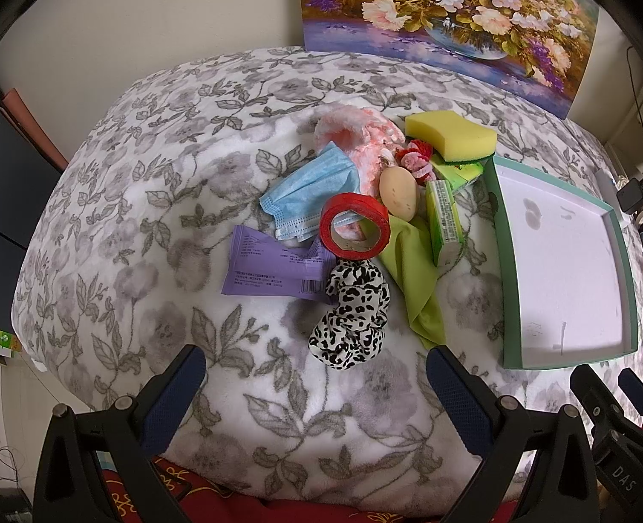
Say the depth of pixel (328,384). It's about 194 millimetres away.
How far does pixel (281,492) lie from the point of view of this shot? Close to 156 millimetres.
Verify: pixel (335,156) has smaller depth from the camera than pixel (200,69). Yes
